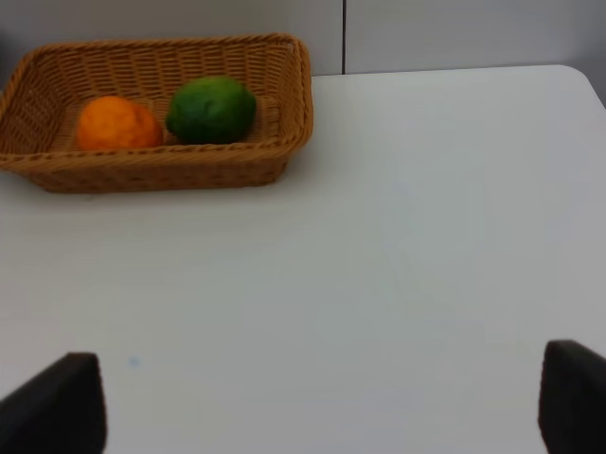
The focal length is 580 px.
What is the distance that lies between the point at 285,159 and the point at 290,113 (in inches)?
2.64

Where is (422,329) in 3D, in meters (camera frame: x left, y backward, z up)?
(-0.089, -0.440, -0.077)

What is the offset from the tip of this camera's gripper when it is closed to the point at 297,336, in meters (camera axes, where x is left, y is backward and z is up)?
(0.008, -0.320, -0.052)

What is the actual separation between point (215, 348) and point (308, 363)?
0.07 meters

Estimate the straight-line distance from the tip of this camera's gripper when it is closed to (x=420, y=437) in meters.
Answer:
0.29

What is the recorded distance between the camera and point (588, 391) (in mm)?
100

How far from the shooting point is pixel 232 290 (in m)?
0.47

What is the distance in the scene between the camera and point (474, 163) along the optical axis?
0.57m

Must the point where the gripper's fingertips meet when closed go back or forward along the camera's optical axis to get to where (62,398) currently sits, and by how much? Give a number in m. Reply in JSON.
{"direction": "back", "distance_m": 0.018}

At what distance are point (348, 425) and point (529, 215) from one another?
0.26 metres

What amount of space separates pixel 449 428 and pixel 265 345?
0.465 feet

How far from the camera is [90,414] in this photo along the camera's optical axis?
0.370 feet

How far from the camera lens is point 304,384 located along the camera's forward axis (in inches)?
16.22

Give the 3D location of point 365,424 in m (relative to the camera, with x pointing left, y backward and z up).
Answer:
(-0.041, -0.391, -0.132)

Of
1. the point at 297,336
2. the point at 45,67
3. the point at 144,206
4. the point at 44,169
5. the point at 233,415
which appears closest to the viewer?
the point at 233,415

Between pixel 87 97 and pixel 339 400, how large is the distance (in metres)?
0.45

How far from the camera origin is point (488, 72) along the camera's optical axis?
0.68 m

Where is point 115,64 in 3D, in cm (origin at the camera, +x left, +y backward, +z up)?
(20.6, -62.9, 17.8)

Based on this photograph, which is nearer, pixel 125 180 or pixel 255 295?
pixel 255 295

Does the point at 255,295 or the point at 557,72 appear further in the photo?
the point at 557,72

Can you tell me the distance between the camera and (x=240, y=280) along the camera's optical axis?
47.8 centimetres

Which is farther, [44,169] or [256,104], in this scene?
[256,104]

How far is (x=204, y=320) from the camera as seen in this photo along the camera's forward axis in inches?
17.80

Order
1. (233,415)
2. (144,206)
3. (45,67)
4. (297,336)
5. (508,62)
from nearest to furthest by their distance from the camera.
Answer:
(233,415) < (297,336) < (144,206) < (45,67) < (508,62)

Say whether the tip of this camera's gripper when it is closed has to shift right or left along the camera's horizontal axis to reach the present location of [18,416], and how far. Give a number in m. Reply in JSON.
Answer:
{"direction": "left", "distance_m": 0.047}

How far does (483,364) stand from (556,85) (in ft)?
1.25

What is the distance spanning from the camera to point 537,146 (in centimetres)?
58.5
